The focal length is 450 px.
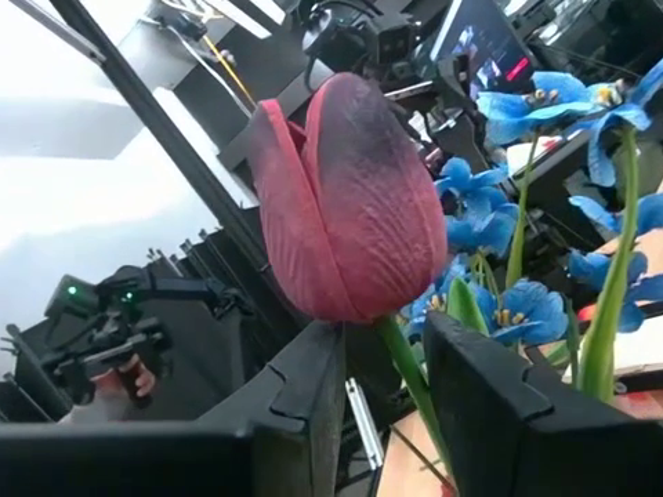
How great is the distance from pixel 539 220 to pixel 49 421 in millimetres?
2633

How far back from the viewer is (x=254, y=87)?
3.479 metres

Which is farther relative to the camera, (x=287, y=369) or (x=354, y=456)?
(x=354, y=456)

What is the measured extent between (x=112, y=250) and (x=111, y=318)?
2.337m

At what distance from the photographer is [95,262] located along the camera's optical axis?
2.793m

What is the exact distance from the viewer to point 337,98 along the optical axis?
96 millimetres

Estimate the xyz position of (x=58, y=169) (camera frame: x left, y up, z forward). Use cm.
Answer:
(180.6, 52.6, 300.5)

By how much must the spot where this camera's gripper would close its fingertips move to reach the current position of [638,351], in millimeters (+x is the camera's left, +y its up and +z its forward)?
(-150, -37, 123)

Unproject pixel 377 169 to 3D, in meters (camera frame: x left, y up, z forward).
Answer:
(-0.010, 0.016, 0.092)

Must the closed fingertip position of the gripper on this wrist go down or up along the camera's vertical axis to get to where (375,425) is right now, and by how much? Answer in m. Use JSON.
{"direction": "down", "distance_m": 0.273}

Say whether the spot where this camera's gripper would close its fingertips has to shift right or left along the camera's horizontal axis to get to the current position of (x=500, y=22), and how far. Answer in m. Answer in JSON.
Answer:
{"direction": "right", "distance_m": 0.409}

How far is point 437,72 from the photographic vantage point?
1.774ft

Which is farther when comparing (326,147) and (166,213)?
(166,213)

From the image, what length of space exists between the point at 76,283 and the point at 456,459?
76.7 cm

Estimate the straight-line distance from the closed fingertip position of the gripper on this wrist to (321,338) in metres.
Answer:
0.028

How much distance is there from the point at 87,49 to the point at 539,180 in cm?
98.3

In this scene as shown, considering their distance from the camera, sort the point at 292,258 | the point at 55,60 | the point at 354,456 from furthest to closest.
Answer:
the point at 55,60 → the point at 354,456 → the point at 292,258

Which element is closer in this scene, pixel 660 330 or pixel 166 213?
pixel 660 330

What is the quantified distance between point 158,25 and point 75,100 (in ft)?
2.508

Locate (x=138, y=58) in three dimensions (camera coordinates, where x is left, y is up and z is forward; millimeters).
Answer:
(1374, 1356, 3219)

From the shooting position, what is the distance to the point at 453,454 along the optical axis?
85mm

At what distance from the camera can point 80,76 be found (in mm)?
2979

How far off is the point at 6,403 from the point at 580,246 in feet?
9.192

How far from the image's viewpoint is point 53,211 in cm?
287.9

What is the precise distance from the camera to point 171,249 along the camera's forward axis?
2936mm

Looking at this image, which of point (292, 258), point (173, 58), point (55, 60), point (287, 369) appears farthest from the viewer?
point (173, 58)

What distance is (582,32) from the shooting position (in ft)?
9.614
